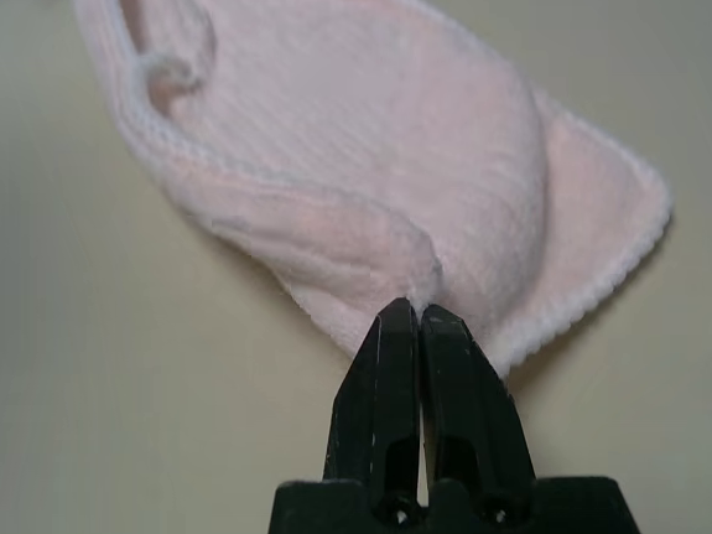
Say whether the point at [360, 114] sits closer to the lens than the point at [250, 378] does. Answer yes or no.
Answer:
No
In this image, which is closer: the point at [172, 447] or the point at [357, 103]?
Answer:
point at [172, 447]
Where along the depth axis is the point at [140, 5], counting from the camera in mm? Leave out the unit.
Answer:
282
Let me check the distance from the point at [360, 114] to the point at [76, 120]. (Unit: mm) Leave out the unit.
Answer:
177
